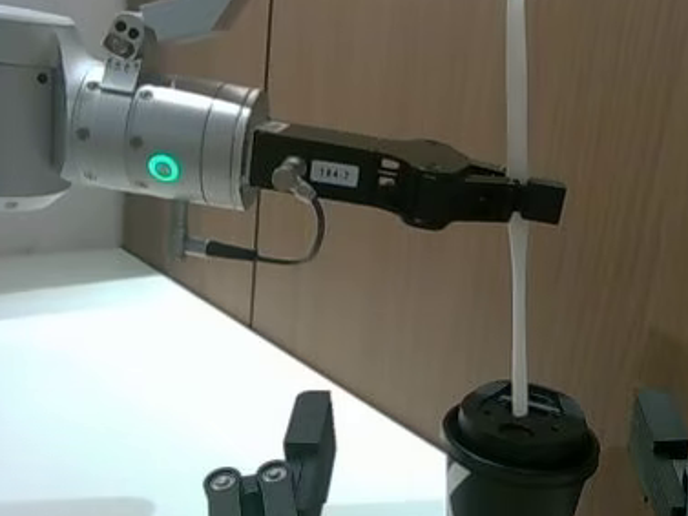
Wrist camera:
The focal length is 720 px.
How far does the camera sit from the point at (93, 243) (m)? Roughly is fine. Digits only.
1.05
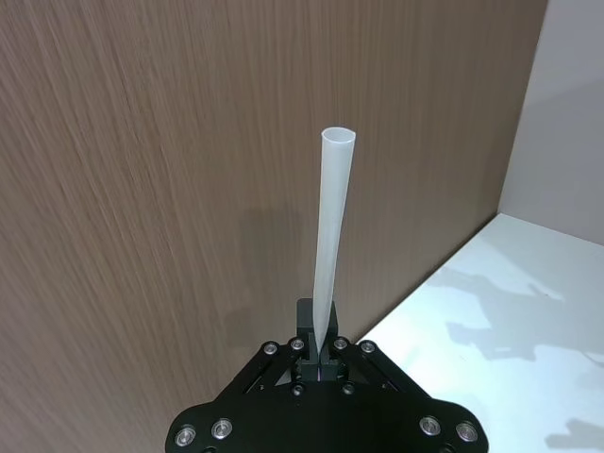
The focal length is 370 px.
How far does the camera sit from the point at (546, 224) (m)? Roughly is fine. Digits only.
0.65
